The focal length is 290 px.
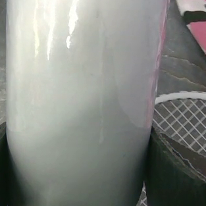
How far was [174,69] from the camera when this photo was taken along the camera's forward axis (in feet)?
1.106

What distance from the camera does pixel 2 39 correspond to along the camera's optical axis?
32.8cm

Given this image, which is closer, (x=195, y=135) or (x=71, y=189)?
(x=71, y=189)

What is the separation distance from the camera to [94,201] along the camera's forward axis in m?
0.106

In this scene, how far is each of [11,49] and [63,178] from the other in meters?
0.050

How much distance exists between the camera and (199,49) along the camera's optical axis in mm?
345

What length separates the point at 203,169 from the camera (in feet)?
0.287

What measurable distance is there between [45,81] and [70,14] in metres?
0.023

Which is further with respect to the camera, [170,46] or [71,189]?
[170,46]

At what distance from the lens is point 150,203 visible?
0.415ft

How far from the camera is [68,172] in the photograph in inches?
3.99

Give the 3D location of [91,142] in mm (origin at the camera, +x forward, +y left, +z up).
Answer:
(99, 4, -14)

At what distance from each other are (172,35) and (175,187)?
0.281 meters

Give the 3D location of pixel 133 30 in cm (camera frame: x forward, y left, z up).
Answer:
(9.3, -1.0, 2.4)

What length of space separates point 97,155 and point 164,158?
0.024 m

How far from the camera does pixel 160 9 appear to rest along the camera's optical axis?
0.327 feet

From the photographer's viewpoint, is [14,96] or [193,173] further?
[14,96]
